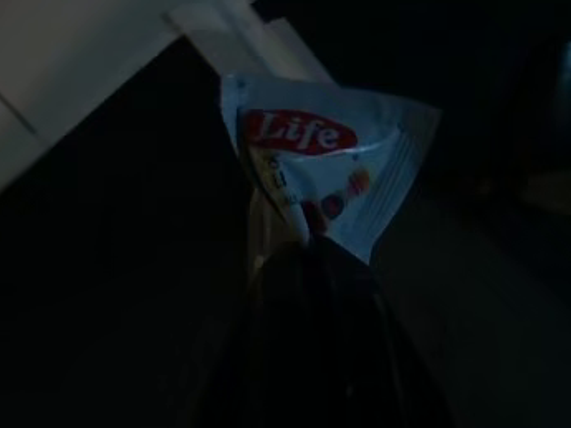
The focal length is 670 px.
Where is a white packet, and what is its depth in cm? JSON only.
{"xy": [326, 154], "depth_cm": 12.1}
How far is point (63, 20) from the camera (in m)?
0.513
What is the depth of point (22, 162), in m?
0.535
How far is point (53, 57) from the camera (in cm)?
51.9
